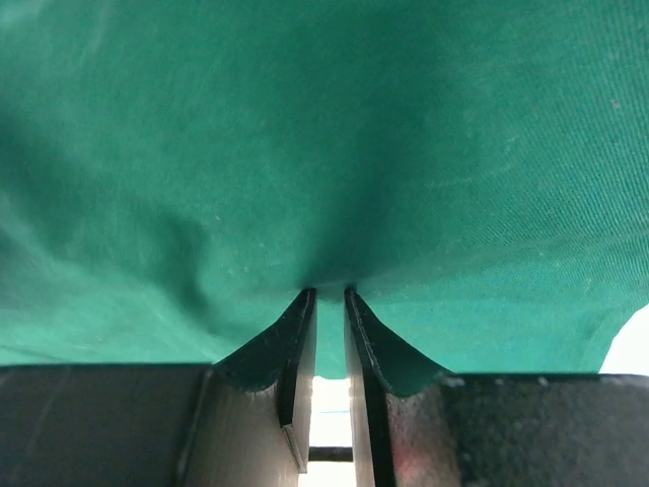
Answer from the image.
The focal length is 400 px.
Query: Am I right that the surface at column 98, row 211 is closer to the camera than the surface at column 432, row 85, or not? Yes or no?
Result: no
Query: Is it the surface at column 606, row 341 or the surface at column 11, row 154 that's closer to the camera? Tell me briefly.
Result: the surface at column 11, row 154
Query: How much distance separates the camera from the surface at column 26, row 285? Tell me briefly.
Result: I'd estimate 6 in.
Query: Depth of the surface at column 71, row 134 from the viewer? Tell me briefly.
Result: Approximately 4 in.
